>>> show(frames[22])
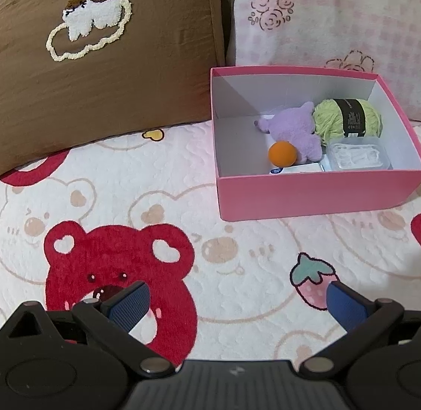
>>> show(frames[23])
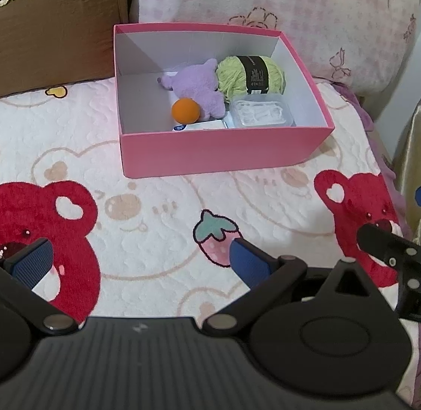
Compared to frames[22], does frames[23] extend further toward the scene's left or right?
right
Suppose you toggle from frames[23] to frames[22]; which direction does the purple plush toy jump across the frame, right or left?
right
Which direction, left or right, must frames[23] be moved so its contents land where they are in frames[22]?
right
